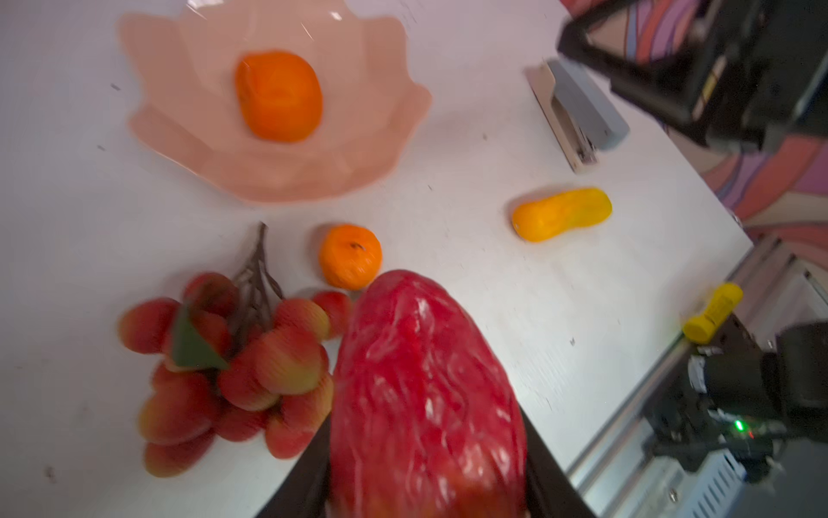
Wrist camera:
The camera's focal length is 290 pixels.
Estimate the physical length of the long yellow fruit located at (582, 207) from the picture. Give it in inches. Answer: approx. 5 in
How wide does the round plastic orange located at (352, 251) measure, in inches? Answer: approx. 2 in
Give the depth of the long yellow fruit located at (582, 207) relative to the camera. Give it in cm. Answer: approx. 32 cm
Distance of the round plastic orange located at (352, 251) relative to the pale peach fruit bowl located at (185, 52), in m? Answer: approx. 0.23 m
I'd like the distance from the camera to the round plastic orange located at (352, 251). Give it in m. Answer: approx. 0.25 m
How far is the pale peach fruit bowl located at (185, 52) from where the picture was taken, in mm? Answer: approx. 263 mm
